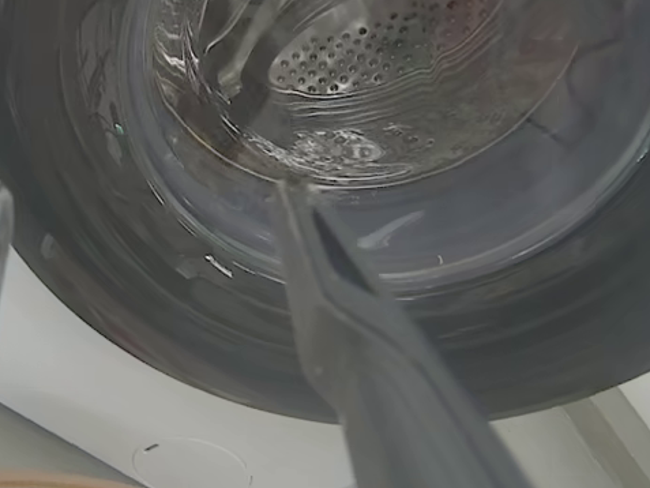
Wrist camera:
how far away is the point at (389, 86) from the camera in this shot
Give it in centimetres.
46.4 cm.
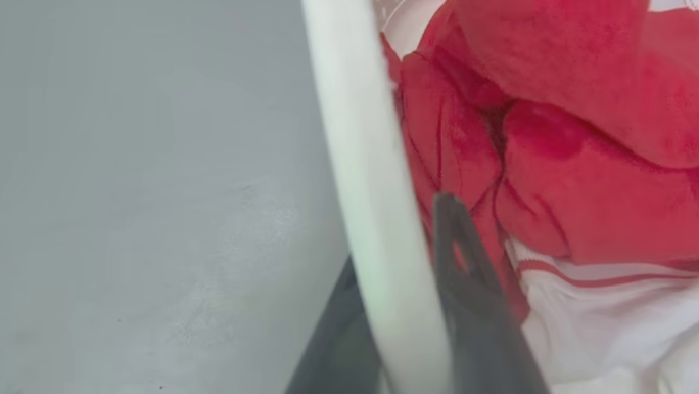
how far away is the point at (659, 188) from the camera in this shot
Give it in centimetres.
19.7 cm.
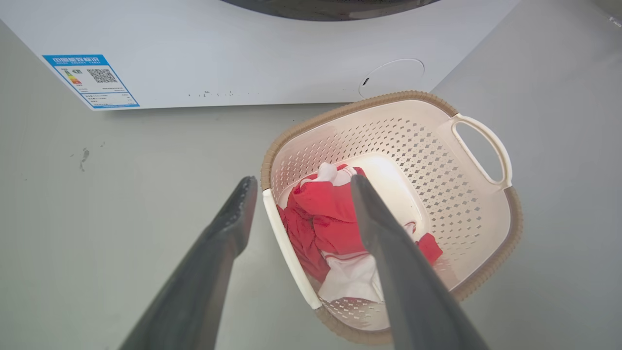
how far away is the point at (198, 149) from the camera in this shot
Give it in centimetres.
43.9 cm.
